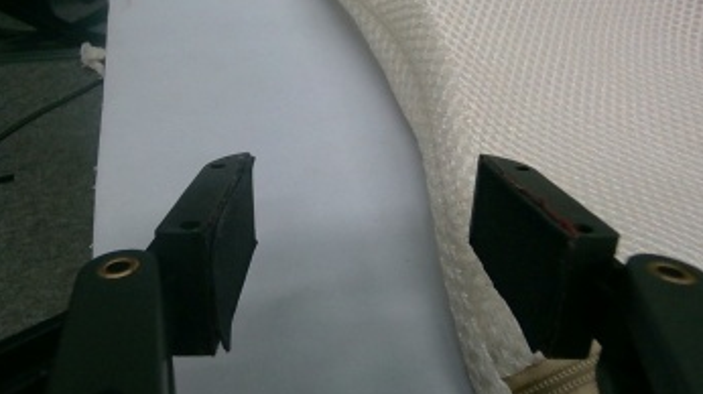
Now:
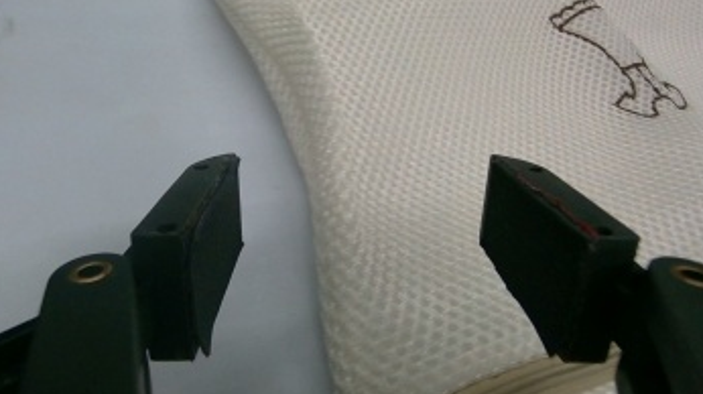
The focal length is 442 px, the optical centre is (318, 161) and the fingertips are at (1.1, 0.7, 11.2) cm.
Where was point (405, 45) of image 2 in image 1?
[511, 5]
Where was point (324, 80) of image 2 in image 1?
[432, 36]
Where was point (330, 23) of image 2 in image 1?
out of view
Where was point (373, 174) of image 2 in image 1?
[485, 128]
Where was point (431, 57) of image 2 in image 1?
[539, 17]
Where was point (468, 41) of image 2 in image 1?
[577, 1]
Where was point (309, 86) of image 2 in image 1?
[417, 42]
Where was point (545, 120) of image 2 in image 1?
[667, 82]
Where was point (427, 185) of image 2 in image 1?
[541, 141]
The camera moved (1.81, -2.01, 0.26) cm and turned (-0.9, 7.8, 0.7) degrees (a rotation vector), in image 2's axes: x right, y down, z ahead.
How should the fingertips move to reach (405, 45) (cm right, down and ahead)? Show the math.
Match in image 1: (511, 5)
Lens distortion: small
With the camera's turn undone = (511, 5) rotated by (0.9, -7.8, -0.7) degrees = (442, 3)
Parallax in y = 3 - 45 = -42 px
Pixels from centre = 3 - 161 = -158 px
Depth = (focal length * move down - pixels from centre * move ahead) / parallax = (442 * (-2.01) - (-158) * 0.26) / (-42) = (-888.42 - (-41.08)) / (-42) = -847.34 / (-42) = 20.2 cm
Right of the camera = (x - centre x) * depth / focal length = (405 - 318) * 20.2 / 442 = 4.0 cm
Down from the camera = (y - centre y) * depth / focal length = (45 - 161) * 20.2 / 442 = -5.3 cm
Offset = (right, down, depth) - fingertips = (4.0, -5.3, 20.2) - (1.1, 0.7, 11.2) = (2.9, -6.0, 9.0) cm
If I closed now, would that point be between the fingertips? no
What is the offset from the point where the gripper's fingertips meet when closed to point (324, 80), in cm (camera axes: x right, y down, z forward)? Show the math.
Match in image 1: (432, 36)
Lens distortion: small
With the camera's turn undone = (432, 36) rotated by (0.9, -7.8, -0.7) degrees = (368, 31)
Parallax in y = 31 - 80 = -49 px
Pixels from centre = 31 - 161 = -130 px
Depth = (focal length * move down - pixels from centre * move ahead) / parallax = (442 * (-2.01) - (-130) * 0.26) / (-49) = (-888.42 - (-33.8)) / (-49) = -854.62 / (-49) = 17.4 cm
Right of the camera = (x - centre x) * depth / focal length = (324 - 318) * 17.4 / 442 = 0.2 cm
Down from the camera = (y - centre y) * depth / focal length = (80 - 161) * 17.4 / 442 = -3.2 cm
Offset = (right, down, depth) - fingertips = (0.2, -3.2, 17.4) - (1.1, 0.7, 11.2) = (-0.9, -3.9, 6.2) cm
If I closed now, would that point be between the fingertips? no
